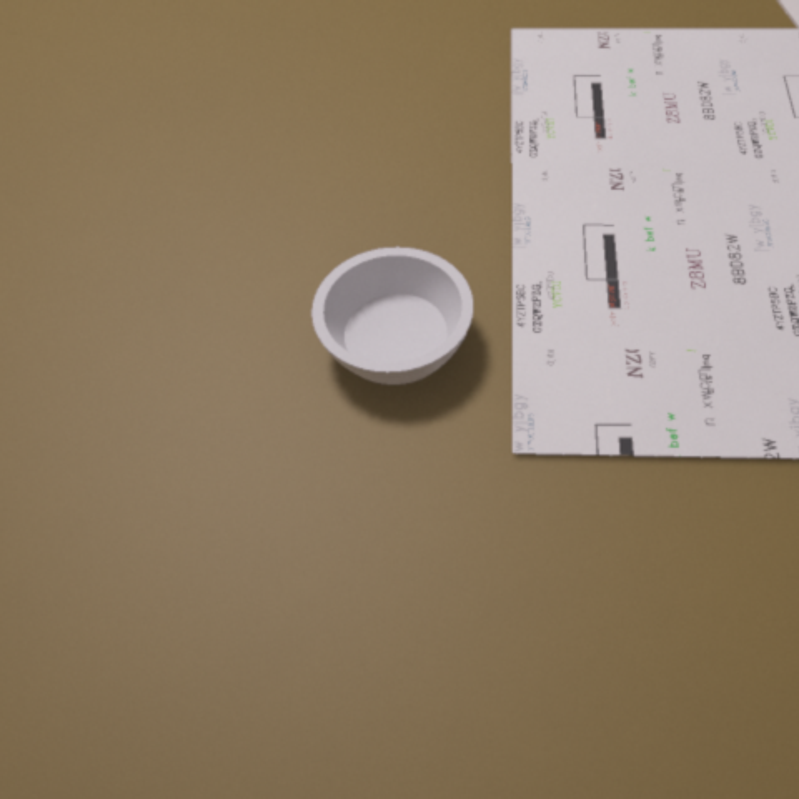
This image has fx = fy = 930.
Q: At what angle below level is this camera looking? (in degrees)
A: 55 deg
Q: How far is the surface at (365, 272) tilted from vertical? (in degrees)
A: 18 deg
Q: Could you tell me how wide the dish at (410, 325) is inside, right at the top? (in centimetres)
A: 4.4 cm
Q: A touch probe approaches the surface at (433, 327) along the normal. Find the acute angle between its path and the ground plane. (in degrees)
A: 90 deg
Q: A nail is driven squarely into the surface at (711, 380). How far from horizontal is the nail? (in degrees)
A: 90 deg
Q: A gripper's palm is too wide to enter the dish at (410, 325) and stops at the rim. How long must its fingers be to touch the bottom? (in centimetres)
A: 1.3 cm
